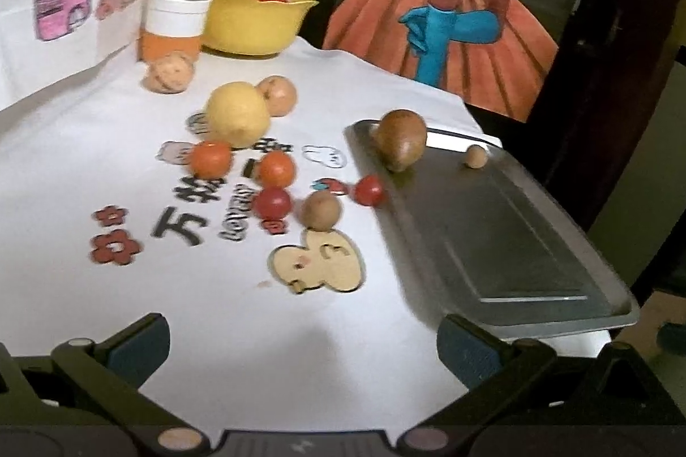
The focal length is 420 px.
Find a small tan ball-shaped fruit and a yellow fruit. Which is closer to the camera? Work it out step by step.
Small tan ball-shaped fruit: at (278, 93), depth ≈ 41.6 cm
Yellow fruit: at (238, 115), depth ≈ 32.8 cm
Depths: 32.8 < 41.6
Closer to the camera: yellow fruit
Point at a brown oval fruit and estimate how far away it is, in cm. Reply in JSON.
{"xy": [401, 133], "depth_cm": 37.2}
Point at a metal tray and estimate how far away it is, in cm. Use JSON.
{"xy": [498, 256], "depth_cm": 31.1}
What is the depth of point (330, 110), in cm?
48.6
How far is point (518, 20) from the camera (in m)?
0.868
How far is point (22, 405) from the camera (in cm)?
6.1
